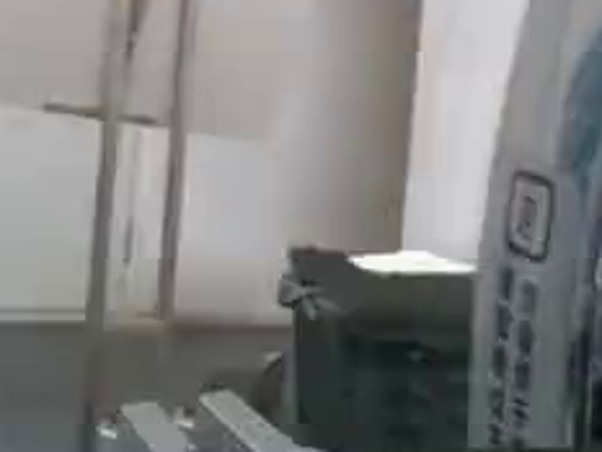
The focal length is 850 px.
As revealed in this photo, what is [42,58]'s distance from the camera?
1.200m

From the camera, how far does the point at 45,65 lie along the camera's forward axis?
1206 millimetres

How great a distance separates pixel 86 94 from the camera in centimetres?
124.6

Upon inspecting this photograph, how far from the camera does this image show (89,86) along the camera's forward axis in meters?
1.246

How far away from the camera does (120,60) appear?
1.239 metres

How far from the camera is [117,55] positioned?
1.234 meters
